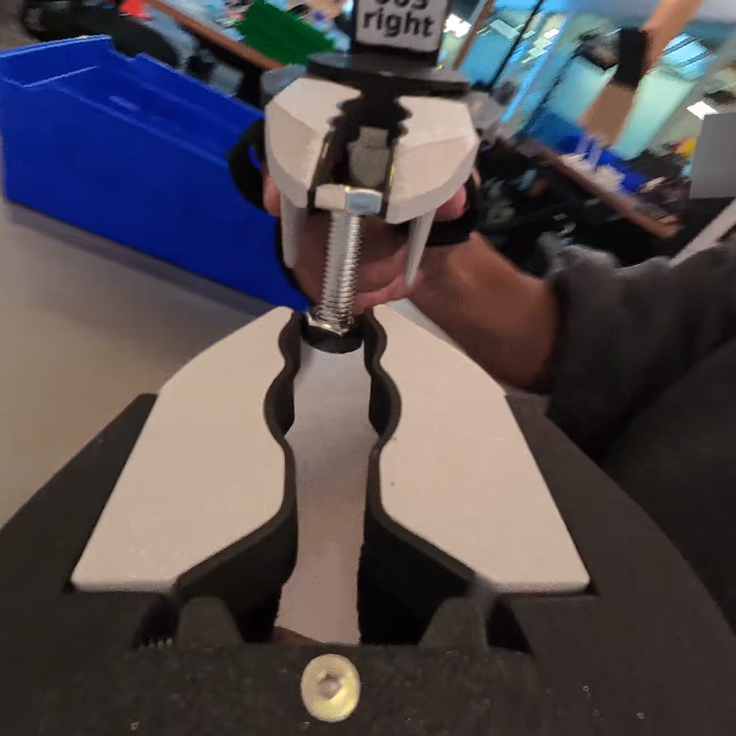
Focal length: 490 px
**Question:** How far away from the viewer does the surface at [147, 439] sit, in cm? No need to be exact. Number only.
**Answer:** 8

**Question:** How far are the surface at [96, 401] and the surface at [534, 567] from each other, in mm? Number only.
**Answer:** 270

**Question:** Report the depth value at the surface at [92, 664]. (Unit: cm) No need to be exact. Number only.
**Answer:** 5

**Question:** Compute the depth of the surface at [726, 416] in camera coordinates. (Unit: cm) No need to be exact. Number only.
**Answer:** 35

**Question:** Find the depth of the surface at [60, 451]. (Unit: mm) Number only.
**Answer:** 238

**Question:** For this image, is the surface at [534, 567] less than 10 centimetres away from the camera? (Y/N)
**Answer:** Y

